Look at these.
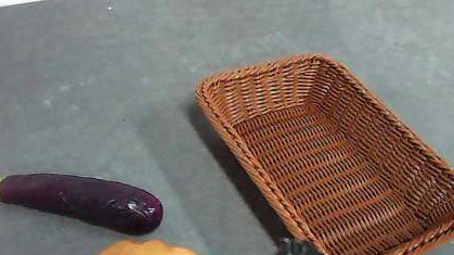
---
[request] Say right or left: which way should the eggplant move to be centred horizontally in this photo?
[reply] right
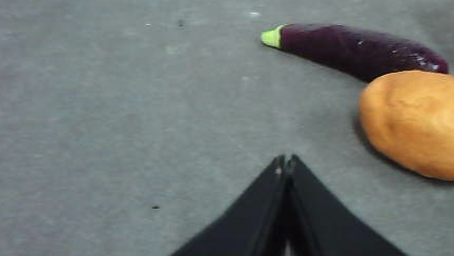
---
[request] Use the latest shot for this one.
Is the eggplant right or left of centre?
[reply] right
